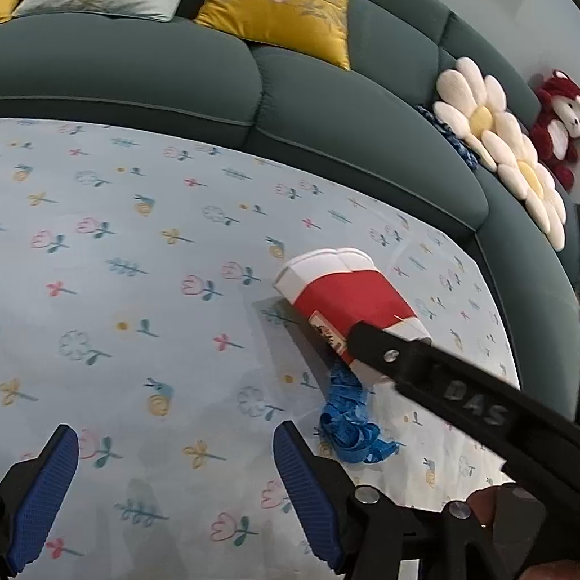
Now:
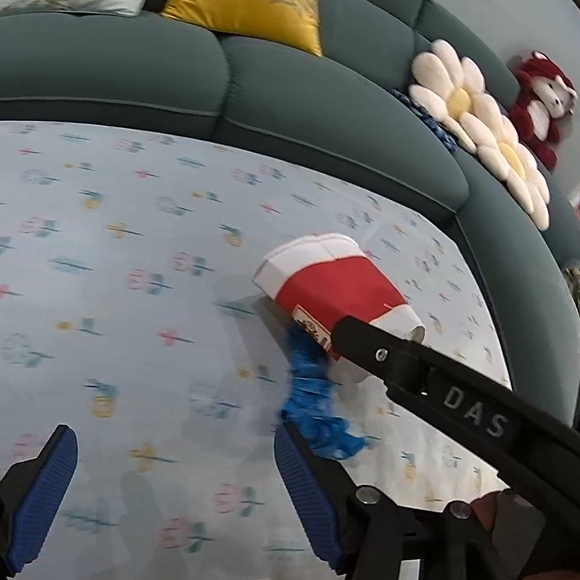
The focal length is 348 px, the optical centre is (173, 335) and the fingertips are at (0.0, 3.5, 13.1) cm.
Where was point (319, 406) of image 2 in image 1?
[355, 412]
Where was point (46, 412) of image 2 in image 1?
[103, 409]
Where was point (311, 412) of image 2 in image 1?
[349, 417]
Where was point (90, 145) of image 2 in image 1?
[139, 150]
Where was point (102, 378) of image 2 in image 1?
[158, 378]
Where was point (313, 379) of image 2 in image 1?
[350, 386]
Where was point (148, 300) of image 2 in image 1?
[203, 306]
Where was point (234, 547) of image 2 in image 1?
[275, 540]
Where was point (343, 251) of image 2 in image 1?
[359, 265]
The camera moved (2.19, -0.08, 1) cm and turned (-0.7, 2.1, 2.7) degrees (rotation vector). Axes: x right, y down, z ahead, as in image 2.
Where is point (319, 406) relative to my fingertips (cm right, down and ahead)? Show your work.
Same point in image 1: (355, 412)
Lens distortion: too large to triangulate
Estimated depth: about 16.5 cm
Right of the camera: about 7.5 cm
Down from the camera: about 3.7 cm
Offset = (right, down, depth) - fingertips = (7.5, 3.7, 16.5) - (0.0, 3.5, 13.1) = (7.5, 0.2, 3.4) cm
Between the fingers? no
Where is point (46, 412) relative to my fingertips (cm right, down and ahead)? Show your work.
Same point in image 1: (103, 409)
Lens distortion: too large to triangulate
Estimated depth: about 15.3 cm
Right of the camera: about -6.0 cm
Down from the camera: about 3.6 cm
Offset = (right, down, depth) - fingertips = (-6.0, 3.6, 15.3) - (0.0, 3.5, 13.1) = (-6.0, 0.1, 2.2) cm
Between the fingers? no
